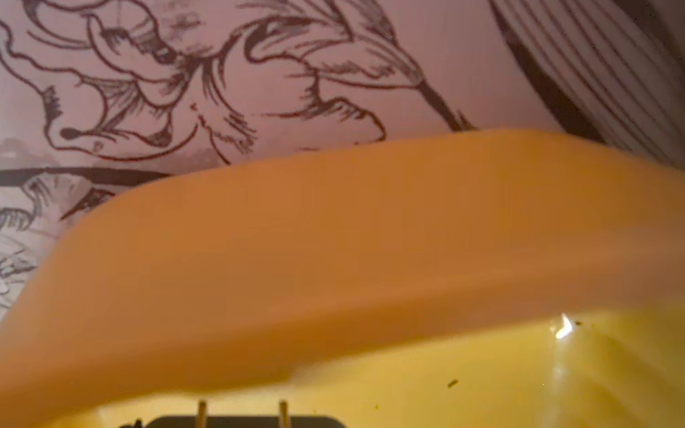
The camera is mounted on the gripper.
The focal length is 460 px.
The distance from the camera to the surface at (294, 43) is 9 centimetres.
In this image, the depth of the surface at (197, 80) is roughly 9 centimetres.
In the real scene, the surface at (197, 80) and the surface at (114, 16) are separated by 2 centimetres, point to point.
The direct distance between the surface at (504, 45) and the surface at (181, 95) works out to 7 centimetres.
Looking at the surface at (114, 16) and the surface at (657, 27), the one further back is the surface at (657, 27).
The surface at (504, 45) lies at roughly 11 centimetres from the camera.
